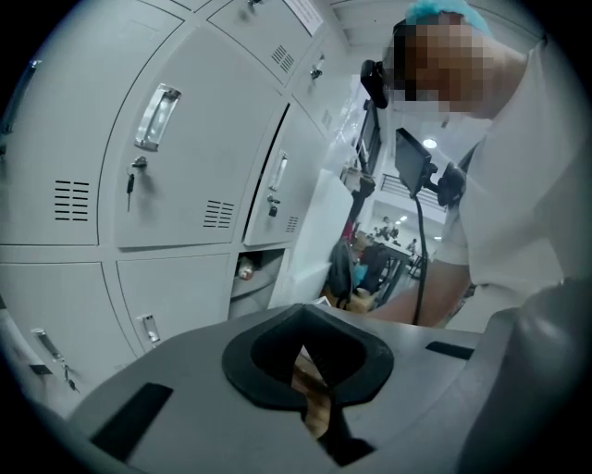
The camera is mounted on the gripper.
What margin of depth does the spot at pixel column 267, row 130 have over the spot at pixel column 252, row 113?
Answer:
About 54 mm
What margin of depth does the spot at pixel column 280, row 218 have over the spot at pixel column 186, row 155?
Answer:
About 277 mm
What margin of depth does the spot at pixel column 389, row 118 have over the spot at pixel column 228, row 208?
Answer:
About 2543 mm
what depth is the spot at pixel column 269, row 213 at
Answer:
About 376 mm
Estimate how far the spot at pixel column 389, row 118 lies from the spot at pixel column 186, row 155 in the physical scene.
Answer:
About 5028 mm
